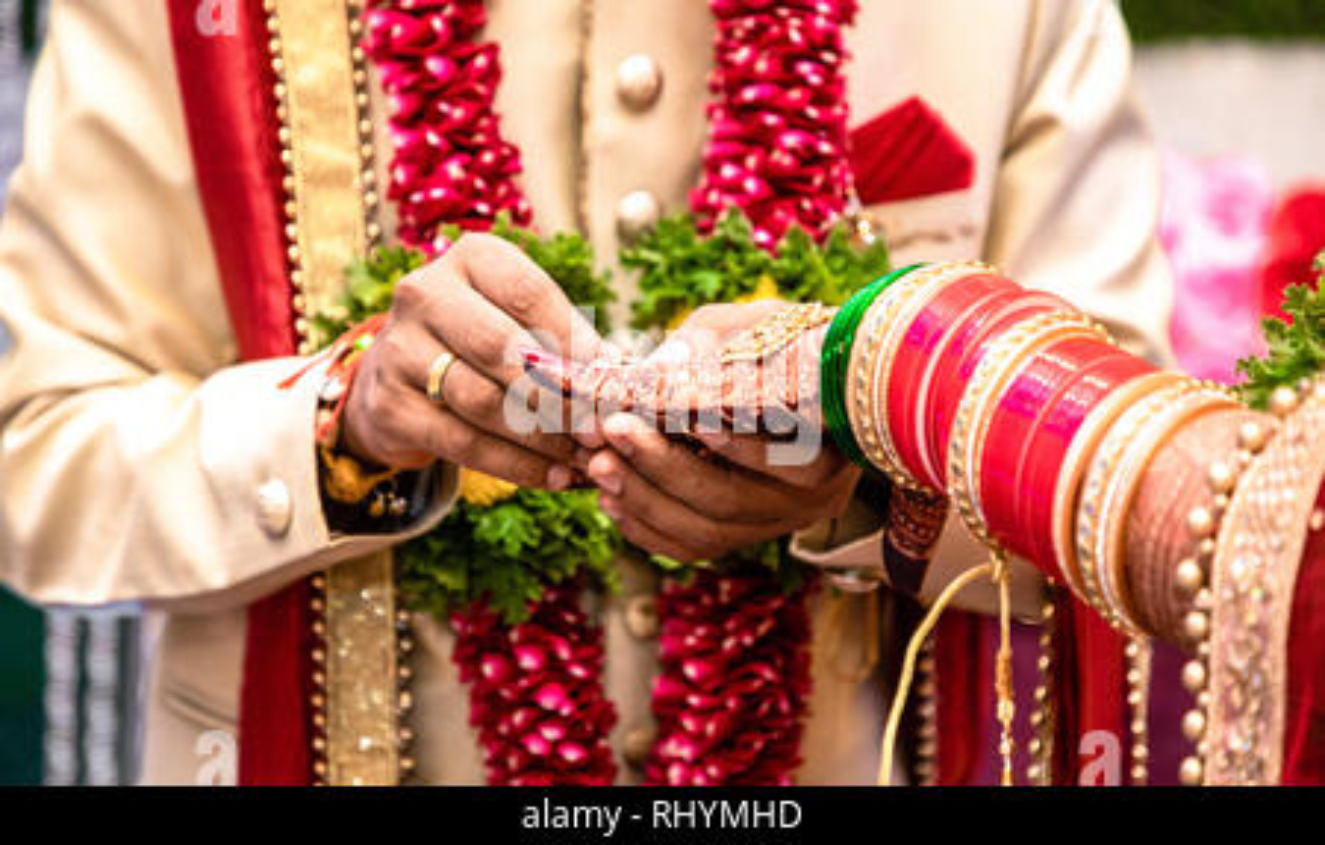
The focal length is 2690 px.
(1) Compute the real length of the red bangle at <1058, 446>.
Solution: I'd guess 0.066 metres.
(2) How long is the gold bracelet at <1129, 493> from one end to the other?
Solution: Best guess, 0.067 metres.
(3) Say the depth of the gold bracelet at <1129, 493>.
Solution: 0.771 metres, roughly.
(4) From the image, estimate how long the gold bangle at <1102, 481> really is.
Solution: Around 0.068 metres, longest side.
